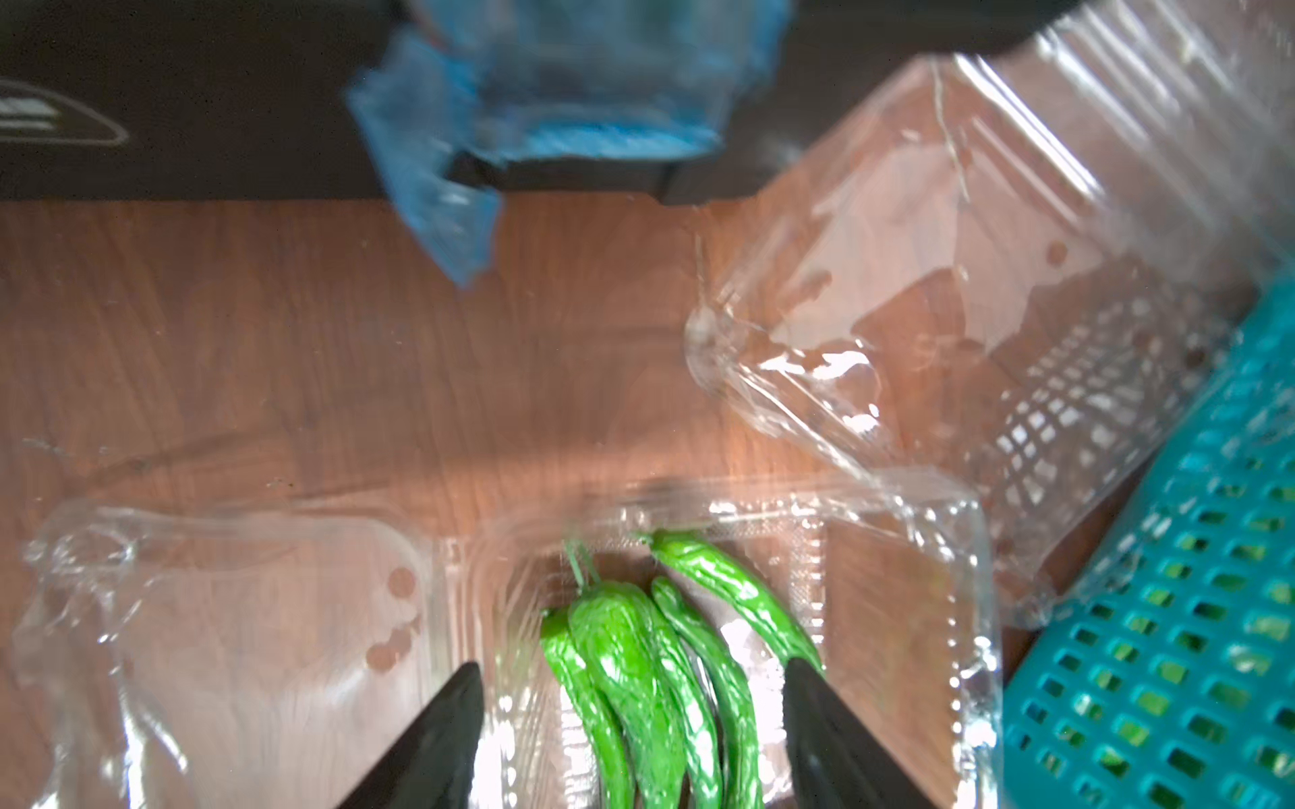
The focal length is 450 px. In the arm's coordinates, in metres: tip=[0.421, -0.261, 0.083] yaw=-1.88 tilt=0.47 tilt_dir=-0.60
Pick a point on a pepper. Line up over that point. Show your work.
Pepper: pixel (680, 549)
Where the gripper would land: (619, 578)
Offset right in the picture: about 0.021 m
Offset up in the picture: about 0.007 m
Picture right, in the arm's axes = (cos(yaw), sin(yaw)) = (cos(-1.88), sin(-1.88)) = (-0.304, -0.953)
Picture up, in the arm's axes = (-sin(yaw), cos(yaw)) = (0.953, -0.304)
Move = offset right * picture right + offset up * picture up = 0.021 * (-0.304, -0.953) + 0.007 * (0.953, -0.304) = (0.000, -0.022) m
New position = tip + move = (0.421, -0.261) + (0.000, -0.022) = (0.421, -0.283) m
Length of the move = sqrt(0.000^2 + (-0.022)^2) = 0.022 m
Already lined up (within 0.02 m)? 0.022 >= 0.02, so no
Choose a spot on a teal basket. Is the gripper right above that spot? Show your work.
Teal basket: pixel (1148, 714)
Where the gripper would land: (619, 578)
Offset right in the picture: about 0.163 m
Offset up in the picture: about -0.039 m
Picture right, in the arm's axes = (cos(yaw), sin(yaw)) = (cos(-1.88), sin(-1.88)) = (-0.304, -0.953)
Picture up, in the arm's axes = (-sin(yaw), cos(yaw)) = (0.953, -0.304)
Move = offset right * picture right + offset up * picture up = 0.163 * (-0.304, -0.953) + (-0.039) * (0.953, -0.304) = (-0.087, -0.143) m
New position = tip + move = (0.421, -0.261) + (-0.087, -0.143) = (0.334, -0.404) m
Length of the move = sqrt((-0.087)^2 + (-0.143)^2) = 0.167 m
Lined up (within 0.02 m)? 0.167 >= 0.02, so no
